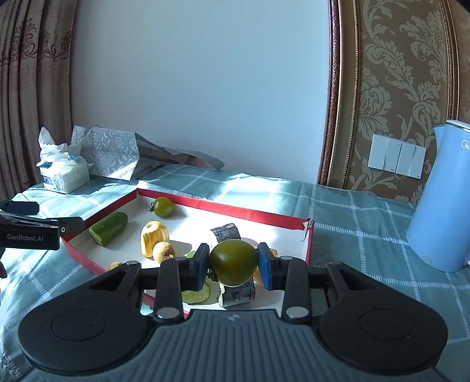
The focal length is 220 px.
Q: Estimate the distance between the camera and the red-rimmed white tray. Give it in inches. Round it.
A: Approx. 12in
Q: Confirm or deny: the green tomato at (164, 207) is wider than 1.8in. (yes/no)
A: No
